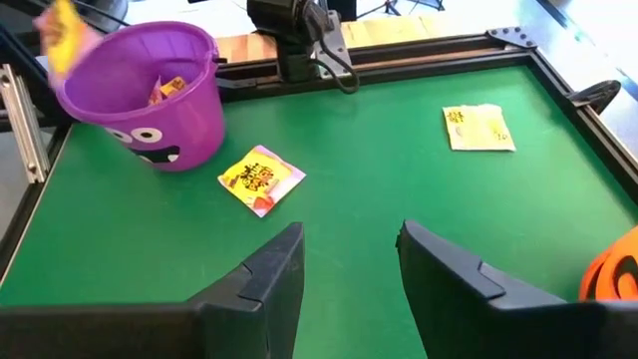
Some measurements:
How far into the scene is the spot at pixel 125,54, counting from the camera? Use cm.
39.6
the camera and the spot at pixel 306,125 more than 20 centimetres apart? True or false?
True.
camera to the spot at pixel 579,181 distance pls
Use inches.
15.3
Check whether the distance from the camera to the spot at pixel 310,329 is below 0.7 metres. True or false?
True.
